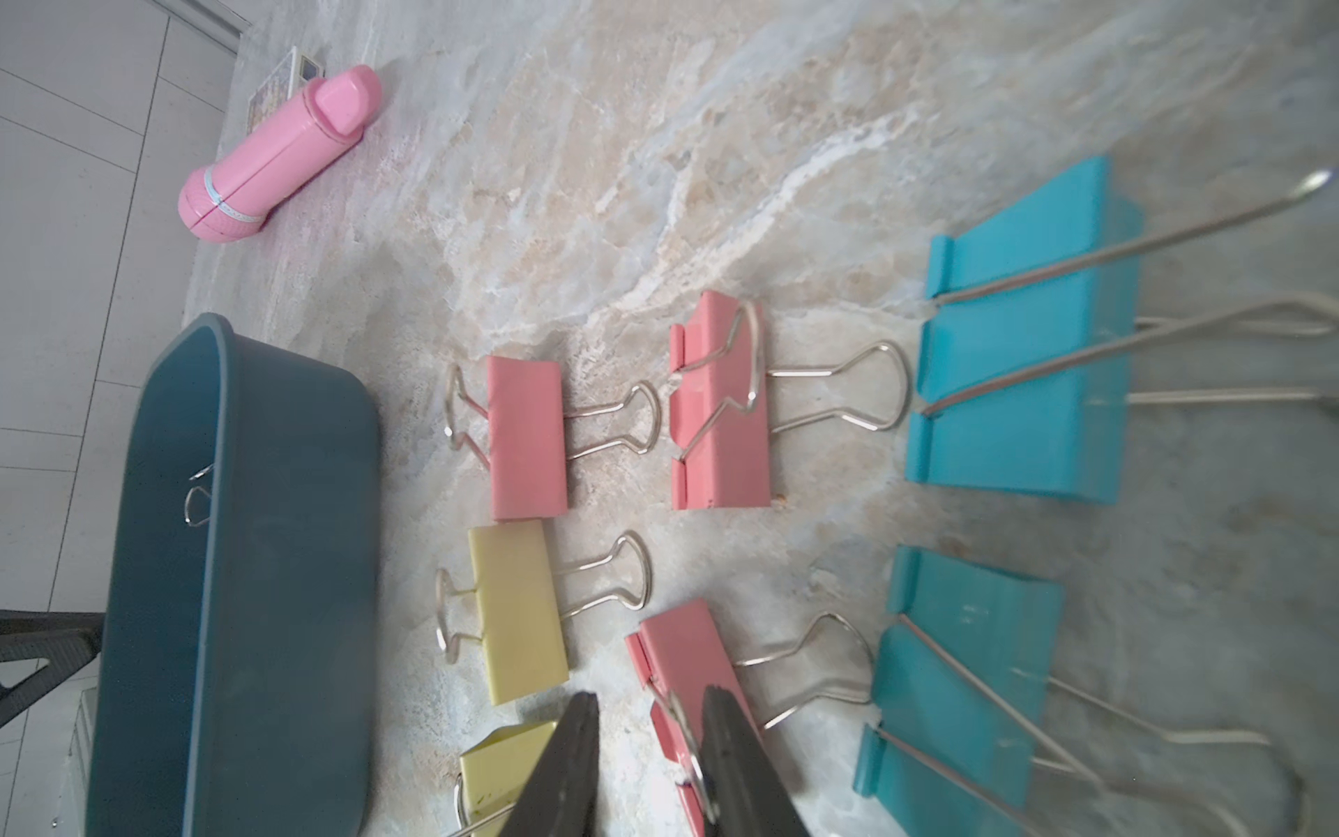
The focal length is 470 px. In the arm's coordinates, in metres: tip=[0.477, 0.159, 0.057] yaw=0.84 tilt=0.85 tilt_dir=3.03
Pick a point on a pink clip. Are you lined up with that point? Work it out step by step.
Pink clip: pixel (697, 652)
Spot straight below the gripper: (694, 689)
Gap right in the image ~ -0.002 m
Gap up in the image ~ 0.006 m
Image right, in the arm's axes = (cos(yaw), sin(yaw)) = (cos(0.84), sin(0.84)) = (0.667, 0.745)
Image up, in the arm's axes = (-sin(yaw), cos(yaw)) = (-0.745, 0.667)
Move = gap right * image right + gap up * image up = -0.002 * (0.667, 0.745) + 0.006 * (-0.745, 0.667) = (-0.006, 0.003) m
New position = tip + move = (0.477, 0.159) + (-0.006, 0.003) = (0.471, 0.162) m
Length of the move = sqrt((-0.006)**2 + 0.003**2) = 0.007 m
Lined up (within 0.02 m)? 0.007 < 0.02, so yes
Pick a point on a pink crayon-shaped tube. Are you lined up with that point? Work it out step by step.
Pink crayon-shaped tube: pixel (282, 151)
Spot straight below the gripper: (694, 689)
Gap right in the image ~ -0.272 m
Gap up in the image ~ 0.248 m
Image right, in the arm's axes = (cos(yaw), sin(yaw)) = (cos(0.84), sin(0.84)) = (0.667, 0.745)
Image up, in the arm's axes = (-sin(yaw), cos(yaw)) = (-0.745, 0.667)
Move = gap right * image right + gap up * image up = -0.272 * (0.667, 0.745) + 0.248 * (-0.745, 0.667) = (-0.366, -0.037) m
New position = tip + move = (0.477, 0.159) + (-0.366, -0.037) = (0.111, 0.122) m
Length of the move = sqrt((-0.366)**2 + (-0.037)**2) = 0.368 m
Lined up (within 0.02 m)? 0.368 >= 0.02, so no
